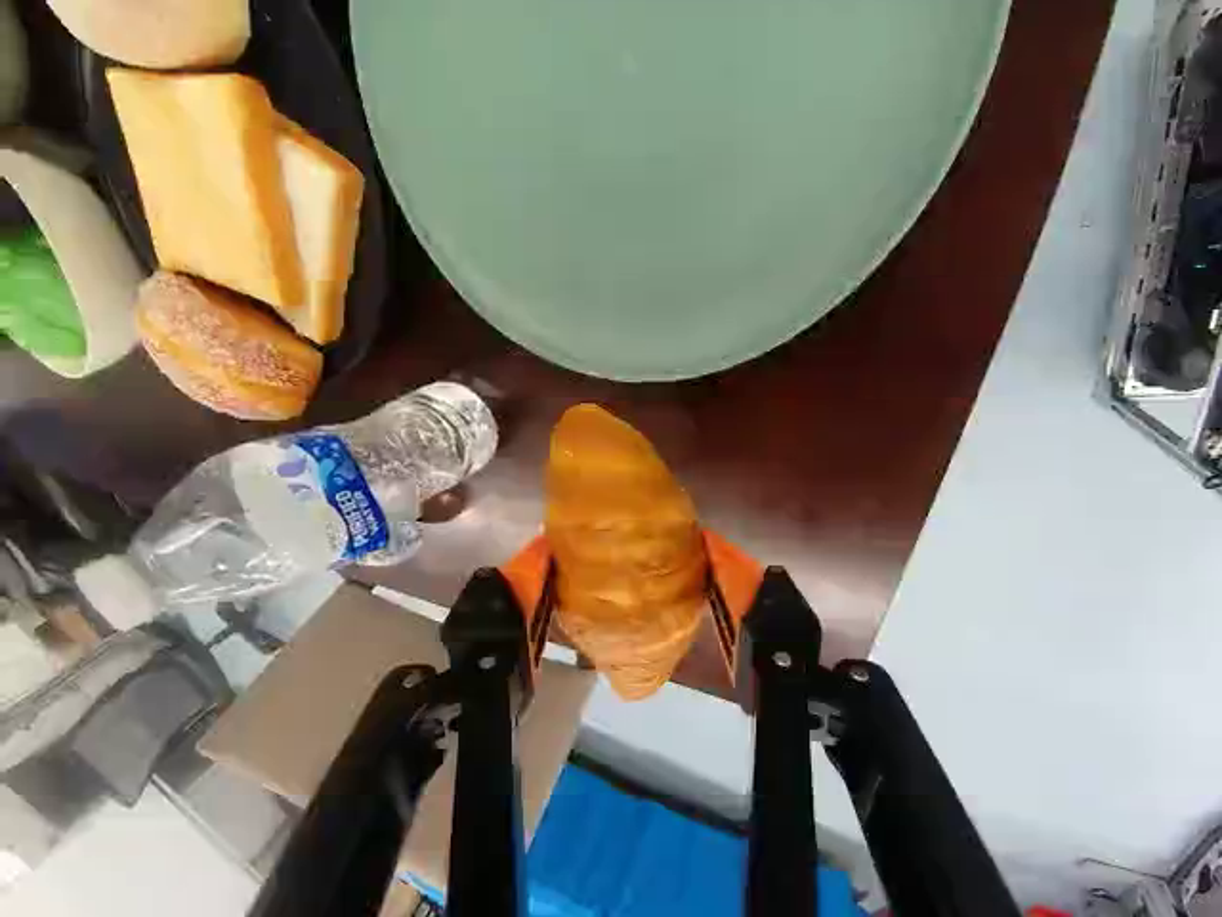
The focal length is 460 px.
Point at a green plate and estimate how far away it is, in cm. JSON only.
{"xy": [655, 186], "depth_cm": 19.5}
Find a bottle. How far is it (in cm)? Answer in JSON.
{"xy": [273, 511], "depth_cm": 18.9}
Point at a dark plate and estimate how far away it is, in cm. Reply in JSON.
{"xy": [291, 56], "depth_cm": 22.6}
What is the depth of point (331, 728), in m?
0.565
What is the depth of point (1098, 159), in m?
0.614
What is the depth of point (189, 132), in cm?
22.9
